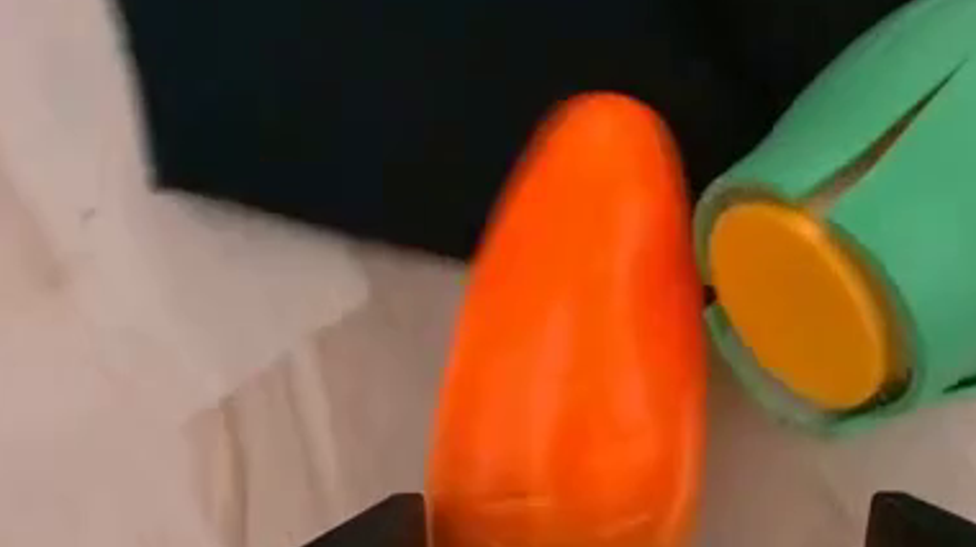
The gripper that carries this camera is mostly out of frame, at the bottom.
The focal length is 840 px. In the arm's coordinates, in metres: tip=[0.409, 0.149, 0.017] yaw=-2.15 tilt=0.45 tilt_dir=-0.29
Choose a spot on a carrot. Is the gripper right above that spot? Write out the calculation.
Carrot: pixel (561, 414)
Going straight down, the gripper lands at: (660, 526)
Gap right in the image ≈ -0.012 m
Gap up in the image ≈ 0.014 m
Image right, in the arm's axes = (cos(yaw), sin(yaw)) = (cos(-2.15), sin(-2.15)) = (-0.547, -0.837)
Image up, in the arm's axes = (-sin(yaw), cos(yaw)) = (0.837, -0.547)
Move = gap right · image right + gap up · image up = -0.012 · (-0.547, -0.837) + 0.014 · (0.837, -0.547) = (0.018, 0.002) m
Goal = tip + move = (0.409, 0.149) + (0.018, 0.002) = (0.427, 0.151) m
Length of the move = √(0.018² + 0.002²) = 0.018 m
Lined up (within 0.02 m)? 0.018 < 0.02, so yes
